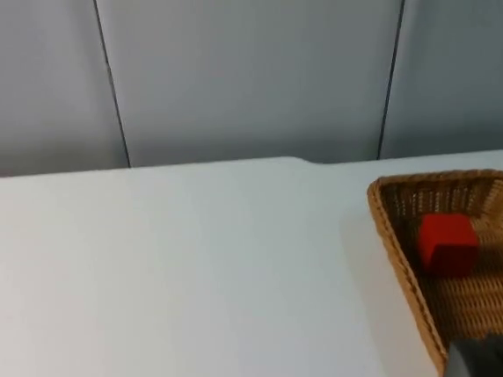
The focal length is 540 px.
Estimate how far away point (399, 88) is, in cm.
80.9
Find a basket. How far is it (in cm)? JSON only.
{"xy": [500, 303], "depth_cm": 59.1}
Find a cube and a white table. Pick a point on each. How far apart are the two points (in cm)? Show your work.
Cube: at (448, 244), depth ≈ 58.4 cm
White table: at (174, 290), depth ≈ 61.0 cm
Gap across the image ≈ 30.5 cm
Depth gap = 61.0 - 58.4 = 2.6 cm
Distance = √(gap across the image² + depth gap²) = √(30.5² + 2.6²) = 30.6 cm
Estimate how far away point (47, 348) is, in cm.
54.8
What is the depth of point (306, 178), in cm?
78.3
